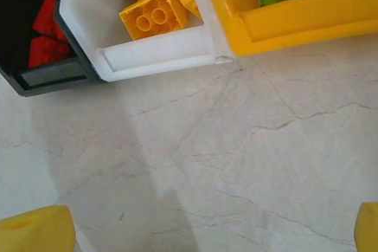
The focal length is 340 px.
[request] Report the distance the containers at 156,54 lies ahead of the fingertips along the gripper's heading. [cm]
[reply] 17.0cm.
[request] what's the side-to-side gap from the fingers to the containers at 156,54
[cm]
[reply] Left by 4.0cm.
